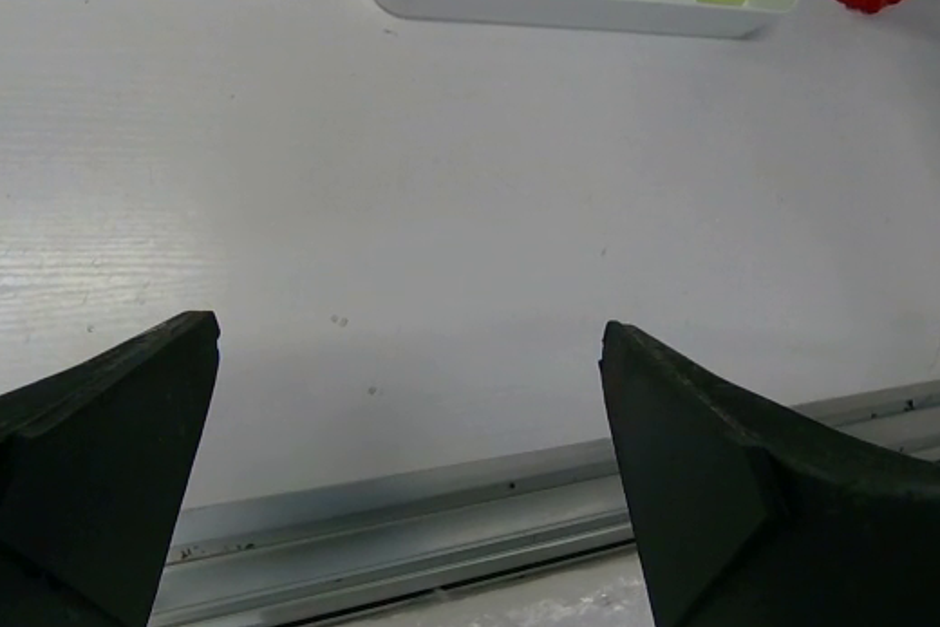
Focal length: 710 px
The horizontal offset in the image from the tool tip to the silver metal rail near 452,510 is 0.016 m right.
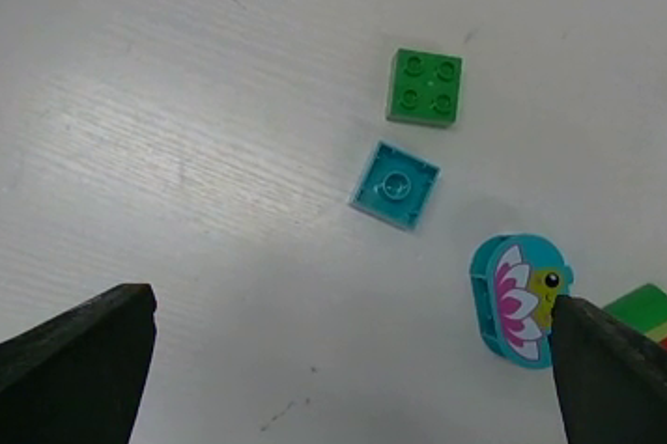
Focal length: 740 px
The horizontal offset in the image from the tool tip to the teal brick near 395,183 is 0.013 m right.
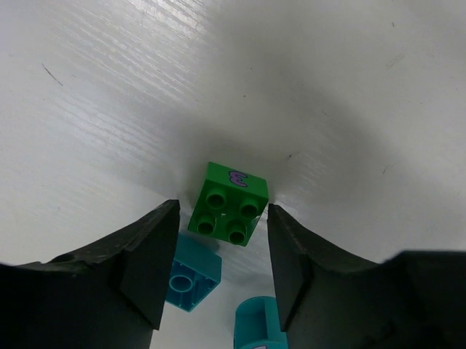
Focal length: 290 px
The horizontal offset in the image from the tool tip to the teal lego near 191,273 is 0.016 m left.
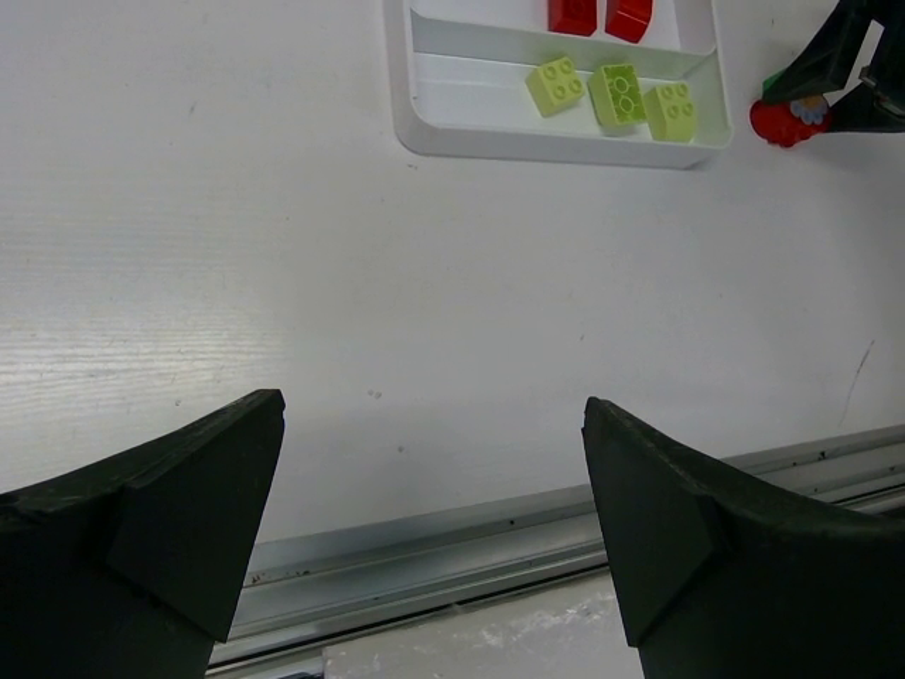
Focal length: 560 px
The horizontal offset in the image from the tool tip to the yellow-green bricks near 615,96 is 0.130 m right.
